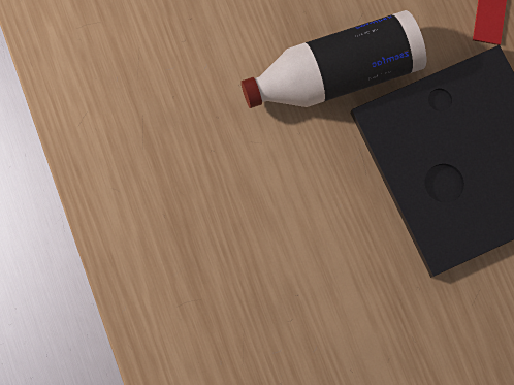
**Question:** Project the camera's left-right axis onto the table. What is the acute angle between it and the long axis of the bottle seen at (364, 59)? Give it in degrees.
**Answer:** 19

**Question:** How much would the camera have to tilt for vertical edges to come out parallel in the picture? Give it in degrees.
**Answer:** 80

